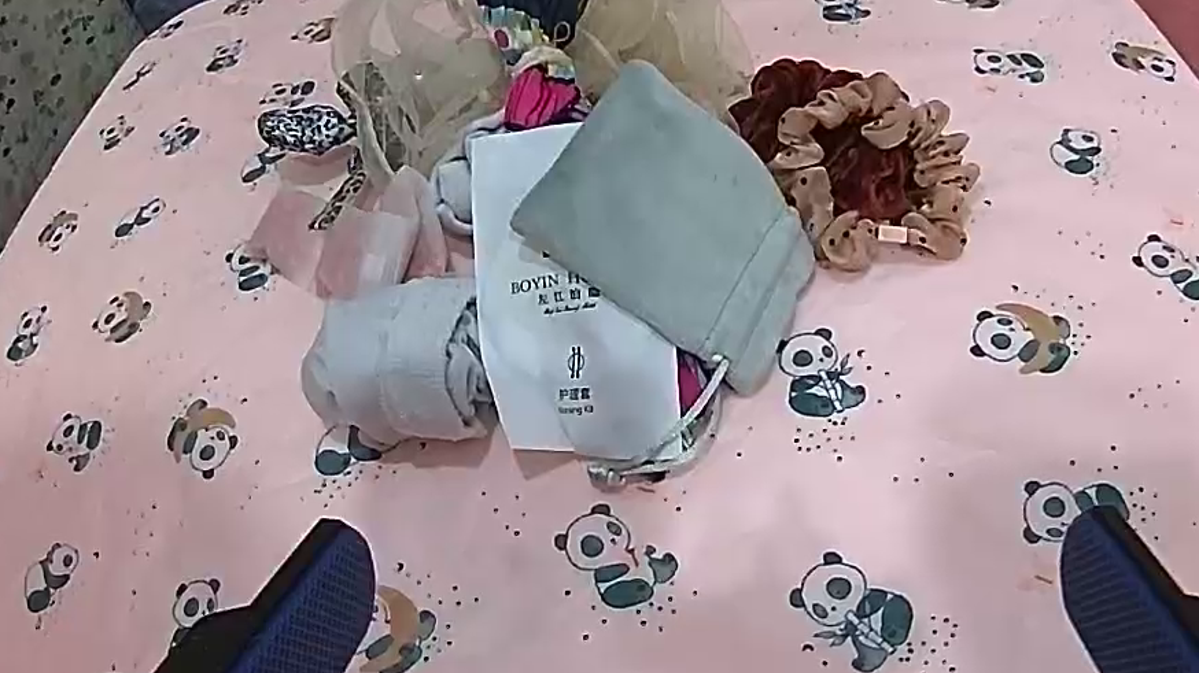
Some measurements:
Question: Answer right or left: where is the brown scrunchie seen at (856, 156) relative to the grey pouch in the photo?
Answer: Right

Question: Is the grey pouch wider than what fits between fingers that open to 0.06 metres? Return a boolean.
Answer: True

